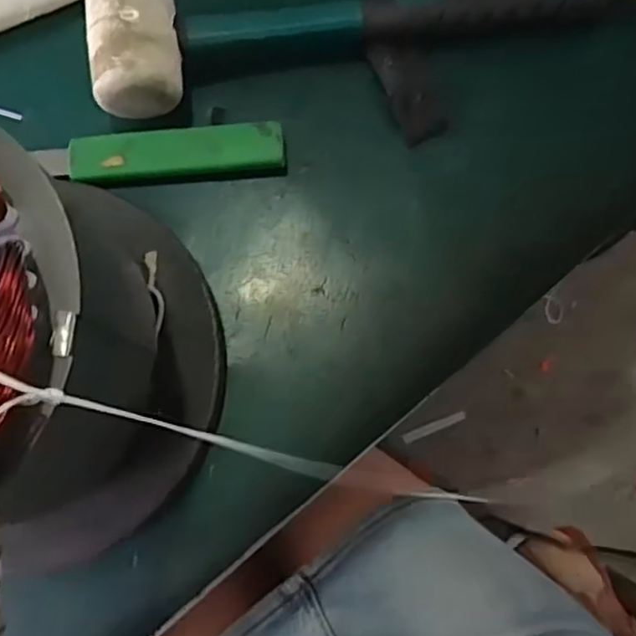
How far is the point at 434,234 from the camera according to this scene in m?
0.358

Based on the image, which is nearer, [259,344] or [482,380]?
[259,344]

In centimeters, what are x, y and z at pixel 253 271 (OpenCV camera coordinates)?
(-3.5, -2.5, 36.0)

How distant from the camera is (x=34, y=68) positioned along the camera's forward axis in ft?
1.277

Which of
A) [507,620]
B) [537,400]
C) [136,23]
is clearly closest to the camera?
[136,23]

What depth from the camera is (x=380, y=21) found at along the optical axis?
14.16 inches

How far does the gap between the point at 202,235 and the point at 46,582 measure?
19.2 centimetres

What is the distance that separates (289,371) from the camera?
1.153ft

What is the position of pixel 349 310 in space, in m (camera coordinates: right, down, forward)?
(0.017, -0.004, 0.355)

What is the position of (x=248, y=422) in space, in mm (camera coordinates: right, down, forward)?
(-36, 54, 344)

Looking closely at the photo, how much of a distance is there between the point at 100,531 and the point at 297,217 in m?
0.192

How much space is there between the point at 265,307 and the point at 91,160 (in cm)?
12.4

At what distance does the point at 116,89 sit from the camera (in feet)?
1.114

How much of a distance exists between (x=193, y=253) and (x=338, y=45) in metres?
0.141

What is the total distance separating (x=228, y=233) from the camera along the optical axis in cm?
36.5

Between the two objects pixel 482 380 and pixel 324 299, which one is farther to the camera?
pixel 482 380

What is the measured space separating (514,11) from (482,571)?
37.8cm

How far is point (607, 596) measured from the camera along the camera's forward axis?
1.777 feet

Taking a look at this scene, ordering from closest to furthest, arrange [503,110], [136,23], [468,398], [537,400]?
[136,23]
[503,110]
[537,400]
[468,398]

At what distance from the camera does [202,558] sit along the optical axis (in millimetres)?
333

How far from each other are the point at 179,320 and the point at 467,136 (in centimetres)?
19.0

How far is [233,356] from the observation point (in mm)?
351

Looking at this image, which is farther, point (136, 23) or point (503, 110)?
point (503, 110)
